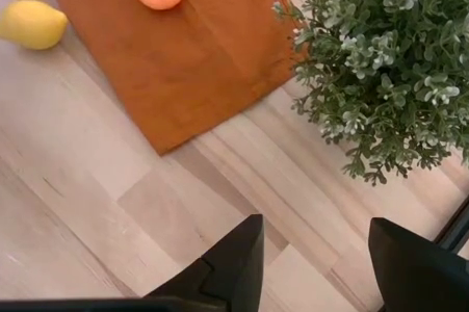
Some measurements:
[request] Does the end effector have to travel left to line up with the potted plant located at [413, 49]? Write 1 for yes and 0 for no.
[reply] 0
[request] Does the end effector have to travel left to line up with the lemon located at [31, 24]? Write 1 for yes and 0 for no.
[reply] 1
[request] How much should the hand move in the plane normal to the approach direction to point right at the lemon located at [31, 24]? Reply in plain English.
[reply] The sideways and vertical offset from the gripper's axis to the lemon located at [31, 24] is 24.3 centimetres to the left and 7.6 centimetres up.
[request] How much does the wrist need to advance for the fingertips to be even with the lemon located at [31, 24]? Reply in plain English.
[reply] The remaining forward travel before the fingers are even with the lemon located at [31, 24] is 24.5 centimetres.
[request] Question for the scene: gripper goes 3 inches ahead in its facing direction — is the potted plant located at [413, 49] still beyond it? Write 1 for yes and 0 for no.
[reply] 1
